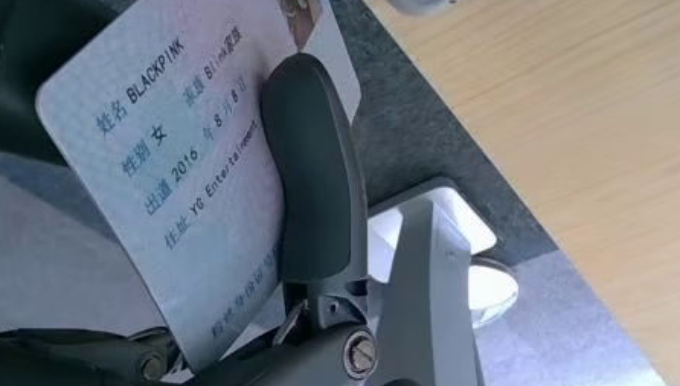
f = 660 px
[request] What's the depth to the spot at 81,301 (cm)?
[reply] Approximately 174.9 cm.
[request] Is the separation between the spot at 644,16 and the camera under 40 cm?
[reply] Yes
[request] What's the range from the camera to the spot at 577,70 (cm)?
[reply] Depth: 26.4 cm.
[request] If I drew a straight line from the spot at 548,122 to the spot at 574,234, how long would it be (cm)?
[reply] Straight line: 8.8 cm.
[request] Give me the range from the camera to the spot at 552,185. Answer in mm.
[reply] The spot at 552,185 sits about 315 mm away.
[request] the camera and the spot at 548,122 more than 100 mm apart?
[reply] Yes
